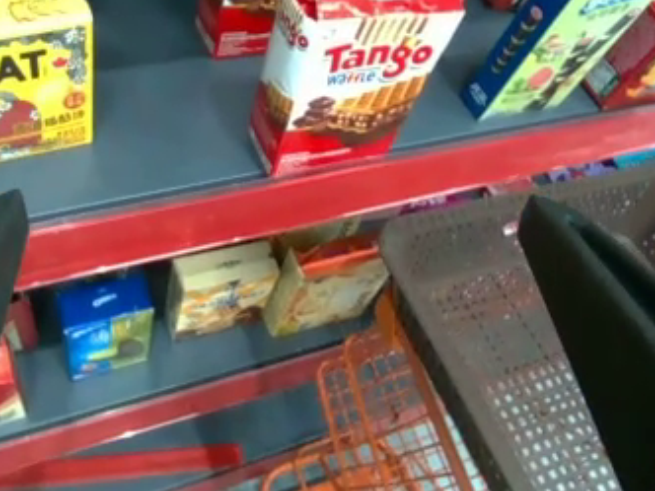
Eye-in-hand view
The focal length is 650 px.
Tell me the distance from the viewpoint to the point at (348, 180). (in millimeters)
490 millimeters
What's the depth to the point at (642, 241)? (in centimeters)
73 centimeters
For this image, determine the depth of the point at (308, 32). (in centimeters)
36 centimeters
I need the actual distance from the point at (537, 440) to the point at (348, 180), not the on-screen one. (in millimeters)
281 millimeters
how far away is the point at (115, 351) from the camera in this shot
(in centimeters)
74 centimeters
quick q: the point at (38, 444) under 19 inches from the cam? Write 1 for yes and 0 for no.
0
